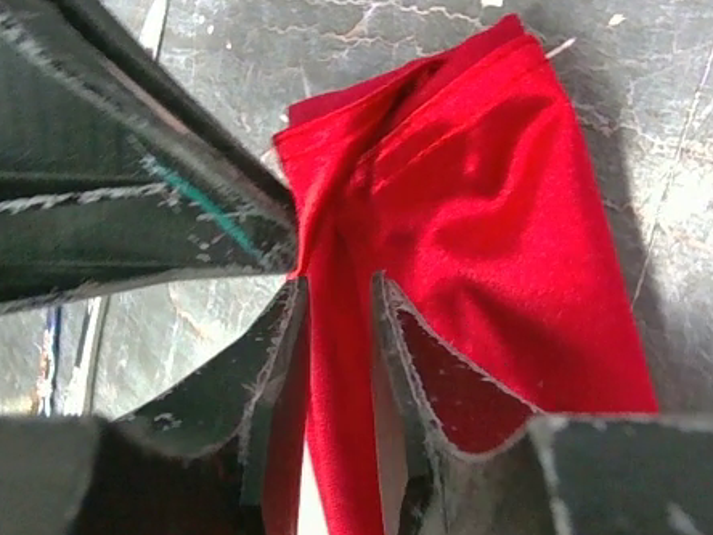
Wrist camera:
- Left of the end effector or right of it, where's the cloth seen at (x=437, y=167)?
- Right
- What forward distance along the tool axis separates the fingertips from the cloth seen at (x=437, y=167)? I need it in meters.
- 0.026 m
